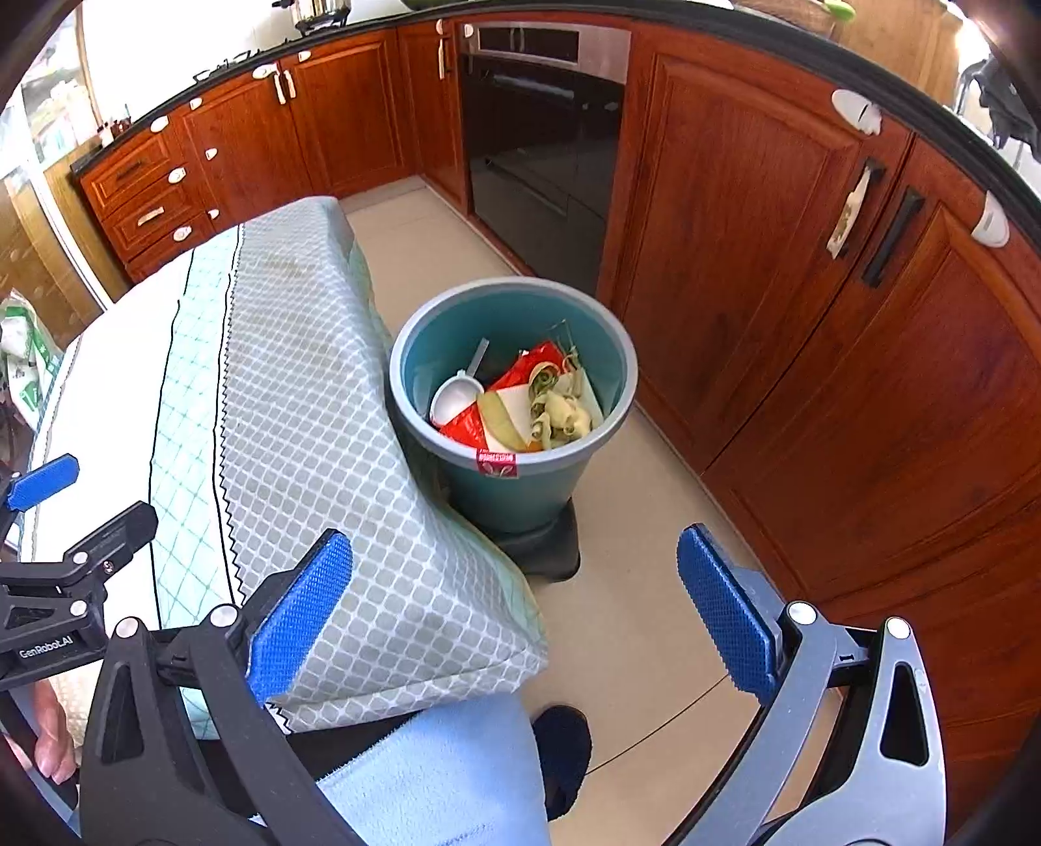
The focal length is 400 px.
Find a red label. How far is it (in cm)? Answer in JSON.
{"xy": [500, 465], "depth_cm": 30.7}
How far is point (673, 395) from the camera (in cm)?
65.6
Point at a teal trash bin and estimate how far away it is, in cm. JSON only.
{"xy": [514, 312], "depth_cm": 45.1}
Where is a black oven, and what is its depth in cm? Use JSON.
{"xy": [544, 89], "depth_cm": 52.2}
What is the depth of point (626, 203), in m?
0.518
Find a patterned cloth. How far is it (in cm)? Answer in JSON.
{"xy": [276, 444], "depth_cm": 25.4}
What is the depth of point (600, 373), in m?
0.440
